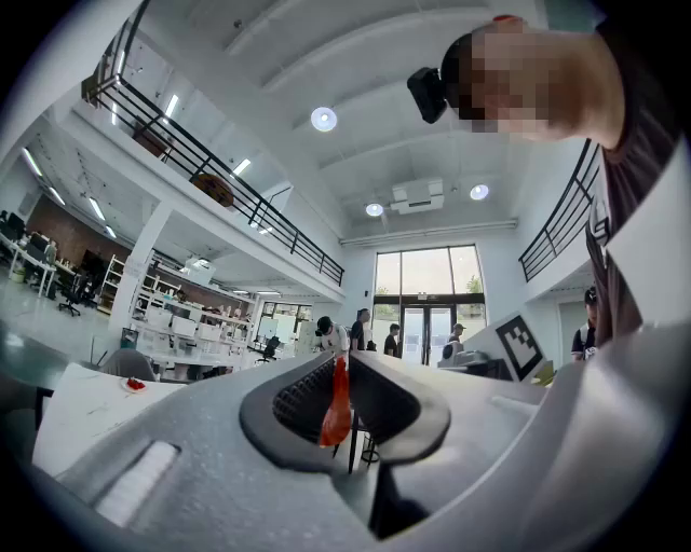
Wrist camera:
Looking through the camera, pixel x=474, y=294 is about 4.104 m away.
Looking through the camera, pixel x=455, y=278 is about 4.549 m away.
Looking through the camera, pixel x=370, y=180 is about 4.791 m away.
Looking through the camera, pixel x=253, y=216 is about 2.905 m away.
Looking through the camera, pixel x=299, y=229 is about 4.370 m away.
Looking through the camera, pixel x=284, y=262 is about 3.500 m away.
